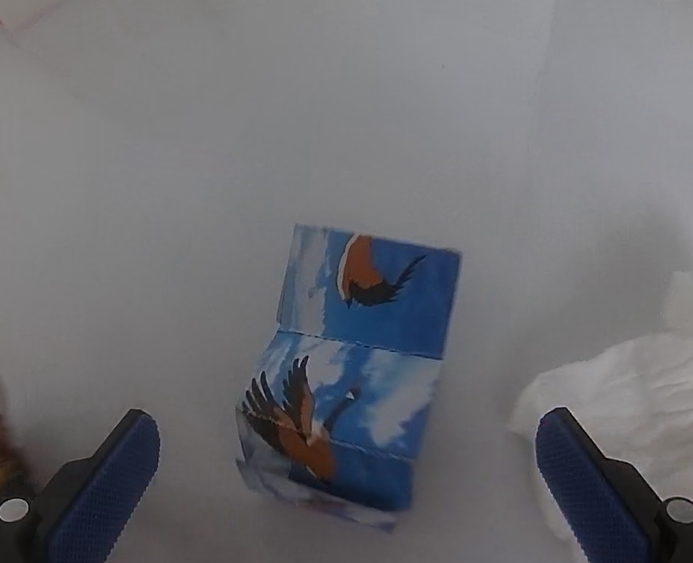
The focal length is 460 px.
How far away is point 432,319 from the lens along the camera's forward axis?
11.7cm

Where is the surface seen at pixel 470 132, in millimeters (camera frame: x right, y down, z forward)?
(53, -64, 185)

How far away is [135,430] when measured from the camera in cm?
9.5

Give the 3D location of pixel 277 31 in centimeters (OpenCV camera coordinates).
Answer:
(-4.0, -14.6, 23.9)

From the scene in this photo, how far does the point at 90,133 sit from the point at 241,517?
22.7 cm

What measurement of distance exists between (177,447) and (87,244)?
0.11 metres

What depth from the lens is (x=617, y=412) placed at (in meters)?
0.12

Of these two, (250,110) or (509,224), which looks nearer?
(509,224)

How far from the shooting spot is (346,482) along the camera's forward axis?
0.346 ft

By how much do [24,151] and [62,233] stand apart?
102 millimetres

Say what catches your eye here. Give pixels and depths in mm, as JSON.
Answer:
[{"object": "crumpled white tissue", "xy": [668, 382], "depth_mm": 115}, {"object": "blue bird-print carton", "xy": [355, 376], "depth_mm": 114}]

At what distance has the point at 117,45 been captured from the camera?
273mm

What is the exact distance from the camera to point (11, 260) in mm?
207

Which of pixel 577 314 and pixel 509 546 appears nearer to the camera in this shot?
pixel 509 546

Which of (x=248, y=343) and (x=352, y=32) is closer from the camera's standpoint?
(x=248, y=343)

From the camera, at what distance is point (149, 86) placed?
0.24 m

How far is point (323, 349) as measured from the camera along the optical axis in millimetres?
120

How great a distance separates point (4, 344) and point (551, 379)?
244 mm
